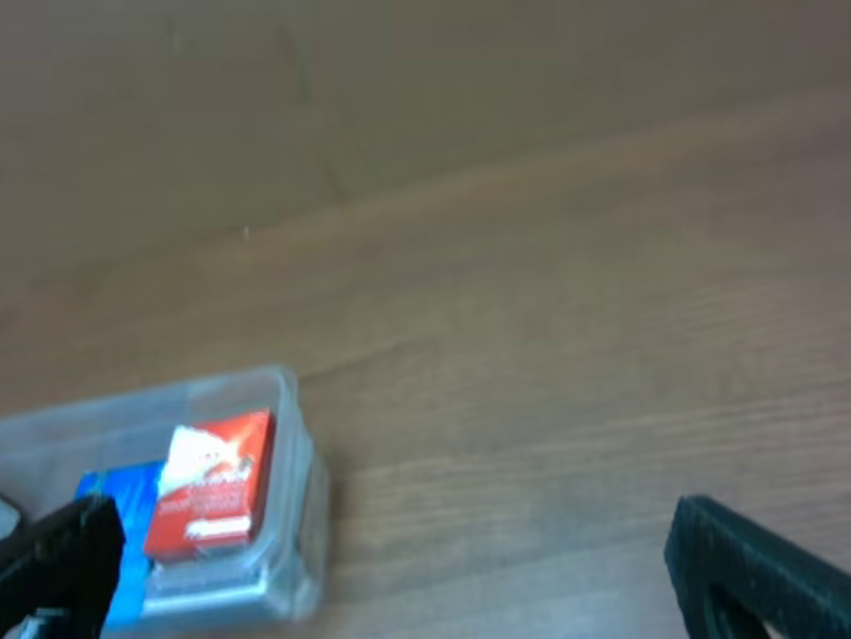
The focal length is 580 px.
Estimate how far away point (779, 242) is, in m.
0.459
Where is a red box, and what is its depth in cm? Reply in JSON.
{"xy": [217, 471], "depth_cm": 35.0}
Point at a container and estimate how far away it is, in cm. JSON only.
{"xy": [31, 451], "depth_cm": 42.4}
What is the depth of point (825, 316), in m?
0.401
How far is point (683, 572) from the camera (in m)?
0.090
